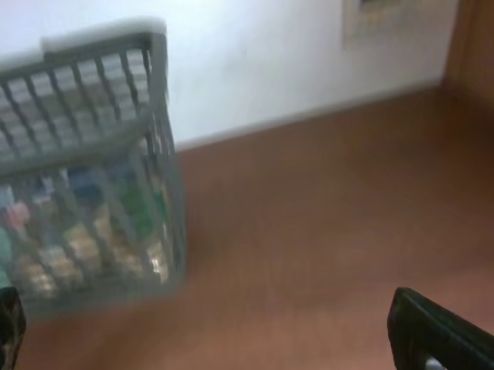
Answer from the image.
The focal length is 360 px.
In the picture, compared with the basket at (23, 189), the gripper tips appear lower.
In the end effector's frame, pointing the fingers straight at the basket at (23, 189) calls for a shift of 6.9 inches left and 3.1 inches down.
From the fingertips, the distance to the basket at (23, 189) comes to 11.7 inches.
